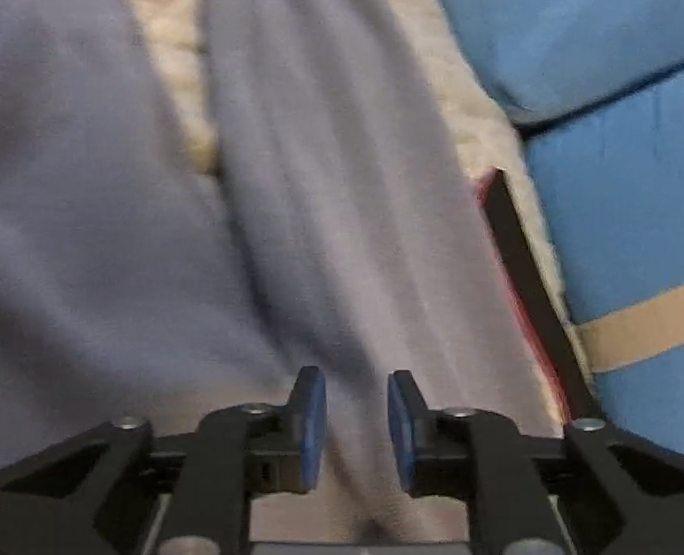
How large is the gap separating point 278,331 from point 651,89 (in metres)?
0.42

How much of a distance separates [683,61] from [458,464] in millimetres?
507

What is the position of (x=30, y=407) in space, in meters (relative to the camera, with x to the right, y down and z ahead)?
(-0.078, 0.033, 0.130)

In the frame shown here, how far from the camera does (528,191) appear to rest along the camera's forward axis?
46.1 centimetres

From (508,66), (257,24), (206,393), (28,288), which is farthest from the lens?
(508,66)

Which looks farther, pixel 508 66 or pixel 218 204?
pixel 508 66

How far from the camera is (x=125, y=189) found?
0.563ft

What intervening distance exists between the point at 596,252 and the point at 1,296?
42.8cm

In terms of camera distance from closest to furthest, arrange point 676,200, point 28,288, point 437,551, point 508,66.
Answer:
1. point 437,551
2. point 28,288
3. point 676,200
4. point 508,66

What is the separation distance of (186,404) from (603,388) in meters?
0.39

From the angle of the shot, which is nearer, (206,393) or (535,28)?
(206,393)

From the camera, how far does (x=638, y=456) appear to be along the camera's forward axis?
0.253 ft

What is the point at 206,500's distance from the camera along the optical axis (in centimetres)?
6.9

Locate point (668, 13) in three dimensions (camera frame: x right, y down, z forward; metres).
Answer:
(0.294, -0.234, 0.429)

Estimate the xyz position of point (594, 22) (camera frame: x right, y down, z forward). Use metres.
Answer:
(0.219, -0.219, 0.441)

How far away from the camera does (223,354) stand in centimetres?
17.6

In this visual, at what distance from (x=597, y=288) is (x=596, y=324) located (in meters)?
0.03

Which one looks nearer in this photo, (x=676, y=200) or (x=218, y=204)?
(x=218, y=204)

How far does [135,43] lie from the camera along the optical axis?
0.20 meters

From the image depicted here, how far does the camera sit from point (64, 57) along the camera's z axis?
0.17 m

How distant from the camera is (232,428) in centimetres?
9.1

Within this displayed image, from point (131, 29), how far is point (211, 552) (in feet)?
0.64

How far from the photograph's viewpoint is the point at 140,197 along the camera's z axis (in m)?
0.17
